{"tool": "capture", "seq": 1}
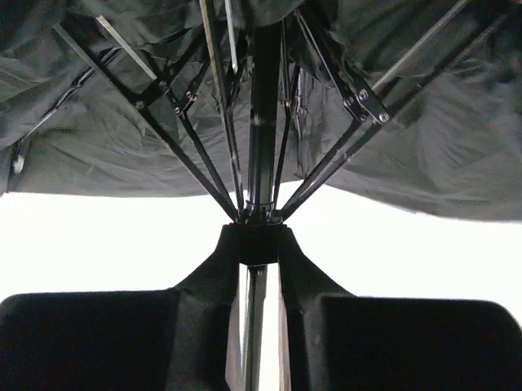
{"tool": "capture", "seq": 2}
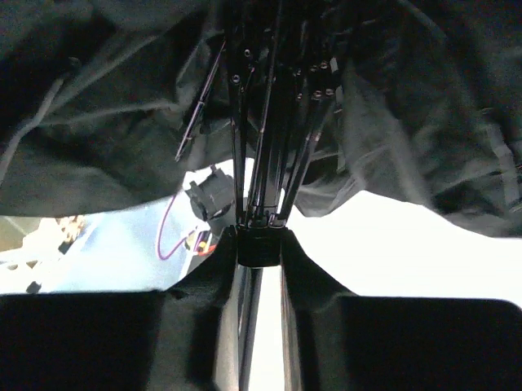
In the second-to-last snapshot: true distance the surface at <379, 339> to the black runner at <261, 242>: 9.9 centimetres
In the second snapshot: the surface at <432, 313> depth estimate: 3.3 centimetres
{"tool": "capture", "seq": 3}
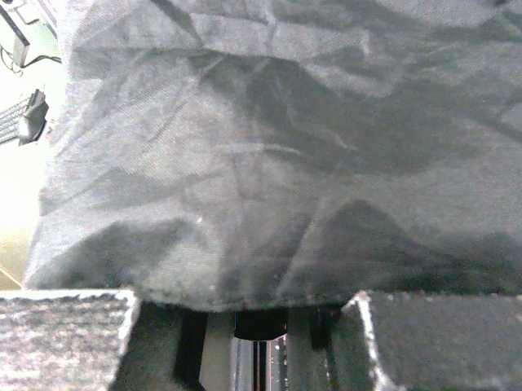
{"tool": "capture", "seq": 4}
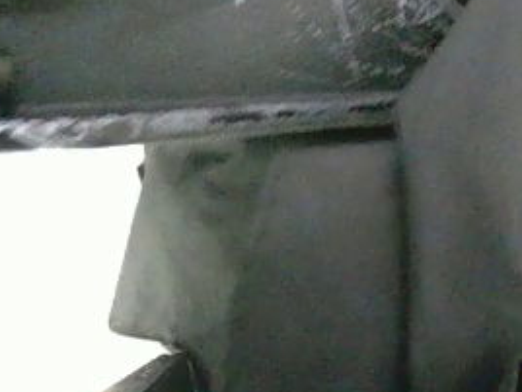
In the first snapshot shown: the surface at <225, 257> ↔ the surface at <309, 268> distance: 2.8 centimetres
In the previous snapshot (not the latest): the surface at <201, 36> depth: 8.2 centimetres
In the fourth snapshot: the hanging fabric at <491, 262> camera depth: 11.6 centimetres
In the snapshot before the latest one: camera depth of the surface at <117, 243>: 6.8 centimetres
